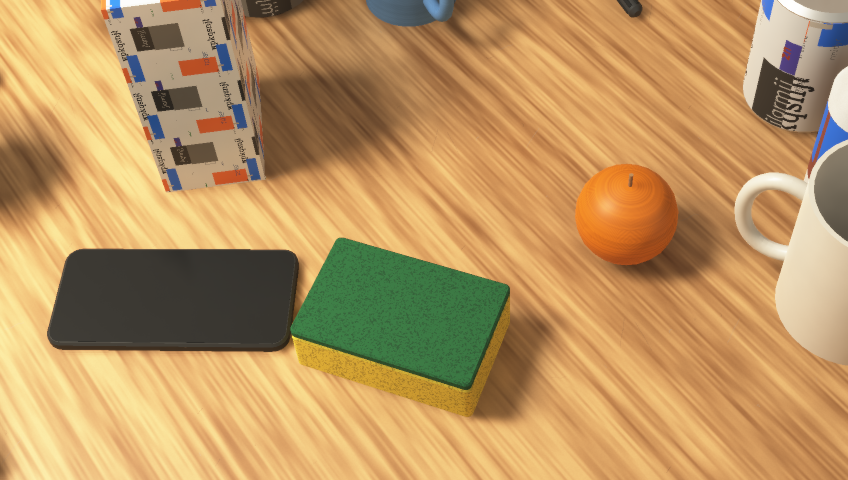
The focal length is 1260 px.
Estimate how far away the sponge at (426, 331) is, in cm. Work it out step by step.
True size ≈ 11.7 cm
Endpoints: (308, 294), (496, 353)
Size in the image = √((496 - 308)² + (353 - 294)²) = 197 px
Distance from the camera = focal length · true size / size in the image = 1260 · 11.7 / 197 = 74.8 cm
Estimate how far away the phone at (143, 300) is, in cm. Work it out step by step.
True size ≈ 15.2 cm
Endpoints: (55, 300), (294, 300)
Size in the image = 294 - 55 = 239 px
Distance from the camera = focal length · true size / size in the image = 1260 · 15.2 / 239 = 80.1 cm
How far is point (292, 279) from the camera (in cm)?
79.5
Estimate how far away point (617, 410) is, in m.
0.738
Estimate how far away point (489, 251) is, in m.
0.809
